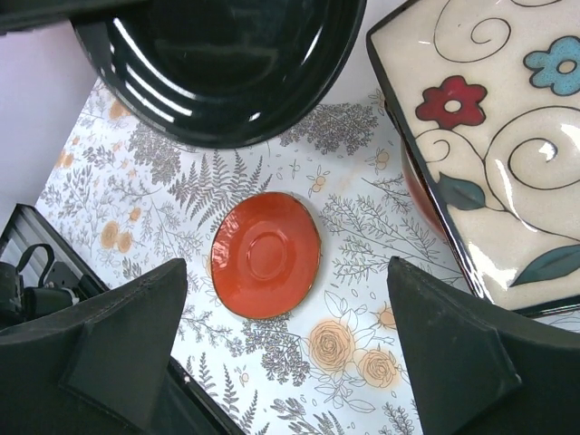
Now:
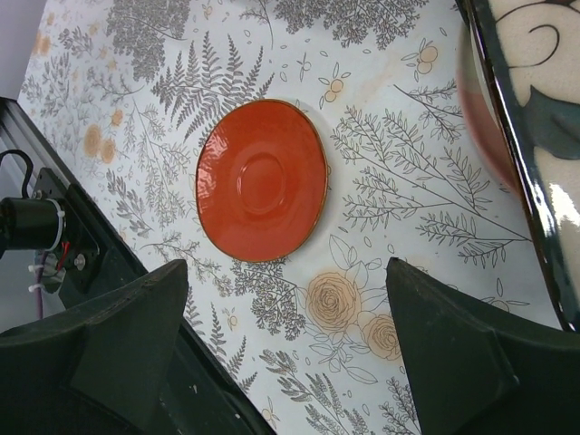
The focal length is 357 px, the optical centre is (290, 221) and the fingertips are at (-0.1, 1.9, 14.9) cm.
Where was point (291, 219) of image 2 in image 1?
[292, 281]
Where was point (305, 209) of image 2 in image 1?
[303, 272]
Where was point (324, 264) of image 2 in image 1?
[322, 315]
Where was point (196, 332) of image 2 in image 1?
[209, 394]
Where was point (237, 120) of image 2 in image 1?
[246, 208]
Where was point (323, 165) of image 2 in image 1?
[315, 237]
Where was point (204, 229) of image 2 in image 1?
[218, 297]
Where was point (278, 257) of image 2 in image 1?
[283, 313]
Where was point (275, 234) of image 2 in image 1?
[280, 293]
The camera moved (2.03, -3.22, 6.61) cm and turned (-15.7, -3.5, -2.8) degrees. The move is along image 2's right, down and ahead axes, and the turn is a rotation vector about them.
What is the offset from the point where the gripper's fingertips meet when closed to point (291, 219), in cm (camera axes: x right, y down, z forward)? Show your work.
Same point in image 1: (292, 281)
Lens distortion: small
Without the rotation = (292, 281) rotated by (15.7, 3.5, 2.8) degrees = (313, 183)
Disparity in y = 183 - 219 = -36 px
Pixels from centre = 183 - 221 = -38 px
Depth = (focal length * move down - pixels from centre * move ahead) / disparity = (357 * (-3.22) - (-38) * 6.61) / (-36) = (-1149.54 - (-251.18)) / (-36) = -898.36 / (-36) = 25.0 cm
Right of the camera = (x - centre x) * depth / focal length = (291 - 290) * 25.0 / 357 = 0.1 cm
Down from the camera = (y - centre y) * depth / focal length = (219 - 221) * 25.0 / 357 = -0.1 cm
From the fingertips = (right, down, depth) - fingertips = (0.1, -0.1, 25.0) - (-0.1, 1.9, 14.9) = (0.2, -2.0, 10.1) cm
Would the fingertips close on that exact spot? no
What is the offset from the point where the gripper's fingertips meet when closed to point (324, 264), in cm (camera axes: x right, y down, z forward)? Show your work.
Same point in image 1: (322, 315)
Lens distortion: small
Without the rotation = (322, 315) rotated by (15.7, 3.5, 2.8) degrees = (341, 217)
Disparity in y = 217 - 264 = -47 px
Pixels from centre = 217 - 221 = -4 px
Depth = (focal length * move down - pixels from centre * move ahead) / disparity = (357 * (-3.22) - (-4) * 6.61) / (-47) = (-1149.54 - (-26.44)) / (-47) = -1123.1 / (-47) = 23.9 cm
Right of the camera = (x - centre x) * depth / focal length = (324 - 290) * 23.9 / 357 = 2.3 cm
Down from the camera = (y - centre y) * depth / focal length = (264 - 221) * 23.9 / 357 = 2.9 cm
From the fingertips = (right, down, depth) - fingertips = (2.3, 2.9, 23.9) - (-0.1, 1.9, 14.9) = (2.4, 1.0, 9.0) cm
Would the fingertips close on that exact spot? no
